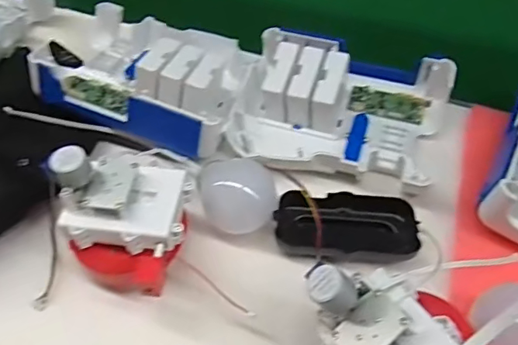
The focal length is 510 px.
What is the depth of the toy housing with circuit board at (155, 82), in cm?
50.4
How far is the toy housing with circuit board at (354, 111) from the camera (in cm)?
47.5
